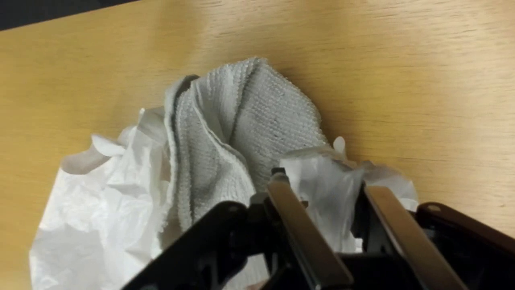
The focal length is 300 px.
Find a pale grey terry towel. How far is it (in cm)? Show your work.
Location: (242, 118)
Opposite edges: (170, 159), (310, 101)
Size in the image = √((310 − 170)² + (159 − 101)²) = 152 px
True size ≈ 13.1 cm
Depth = focal length × true size ÷ size in the image = 300 × 13.1 ÷ 152 = 25.9 cm
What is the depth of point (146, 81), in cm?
34.8
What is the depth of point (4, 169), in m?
0.47
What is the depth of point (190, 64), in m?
0.32
